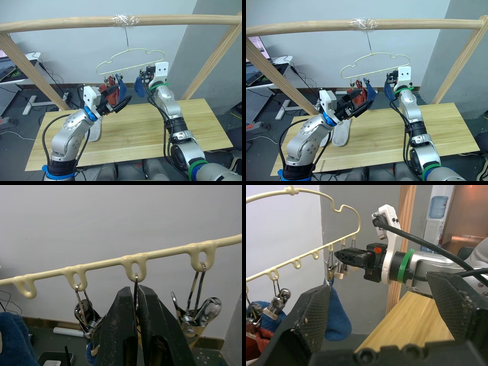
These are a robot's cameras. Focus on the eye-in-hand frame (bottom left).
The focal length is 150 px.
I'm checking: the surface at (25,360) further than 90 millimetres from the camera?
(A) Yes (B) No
A
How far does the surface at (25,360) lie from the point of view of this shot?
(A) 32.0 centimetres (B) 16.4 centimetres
B
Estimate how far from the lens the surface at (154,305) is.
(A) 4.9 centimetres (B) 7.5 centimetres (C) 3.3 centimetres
B
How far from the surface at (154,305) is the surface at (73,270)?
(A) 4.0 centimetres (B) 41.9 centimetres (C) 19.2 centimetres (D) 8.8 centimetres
D
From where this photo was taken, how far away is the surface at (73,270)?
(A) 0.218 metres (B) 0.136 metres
B
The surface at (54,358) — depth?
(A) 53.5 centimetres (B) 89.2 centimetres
B
